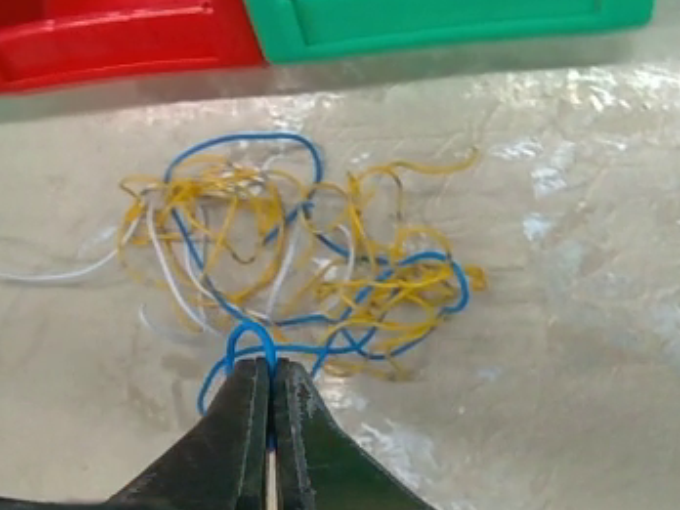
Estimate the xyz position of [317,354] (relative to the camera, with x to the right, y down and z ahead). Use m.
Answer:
(-0.009, 0.038, 0.294)

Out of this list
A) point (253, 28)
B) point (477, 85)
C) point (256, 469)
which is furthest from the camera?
point (477, 85)

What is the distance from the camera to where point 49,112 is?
0.324 meters

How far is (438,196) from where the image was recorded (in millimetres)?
280

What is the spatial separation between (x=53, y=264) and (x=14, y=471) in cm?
9.7

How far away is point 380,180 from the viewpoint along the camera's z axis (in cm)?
28.6

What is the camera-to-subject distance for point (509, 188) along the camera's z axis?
0.273 meters

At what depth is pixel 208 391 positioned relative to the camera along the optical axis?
0.307 meters

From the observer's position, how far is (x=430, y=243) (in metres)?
0.281

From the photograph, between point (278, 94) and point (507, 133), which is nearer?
point (507, 133)

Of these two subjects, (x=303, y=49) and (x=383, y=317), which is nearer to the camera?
(x=303, y=49)

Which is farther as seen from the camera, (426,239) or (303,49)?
(426,239)

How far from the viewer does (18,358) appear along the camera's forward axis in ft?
1.088

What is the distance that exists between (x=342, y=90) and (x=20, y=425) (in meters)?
0.204

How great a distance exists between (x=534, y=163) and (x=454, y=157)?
1.08 inches

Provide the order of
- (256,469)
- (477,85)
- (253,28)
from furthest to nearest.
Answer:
(477,85) → (253,28) → (256,469)

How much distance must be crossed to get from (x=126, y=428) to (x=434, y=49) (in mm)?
196

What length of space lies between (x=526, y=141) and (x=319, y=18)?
0.271 feet

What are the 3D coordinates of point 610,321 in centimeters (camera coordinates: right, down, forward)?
(9.1, 2.3, 26.6)

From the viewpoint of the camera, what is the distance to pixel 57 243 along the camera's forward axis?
12.77 inches

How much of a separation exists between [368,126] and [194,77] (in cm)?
7.4

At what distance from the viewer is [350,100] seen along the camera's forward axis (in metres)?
0.288

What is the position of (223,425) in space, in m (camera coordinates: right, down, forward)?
(-0.016, 0.024, 0.105)
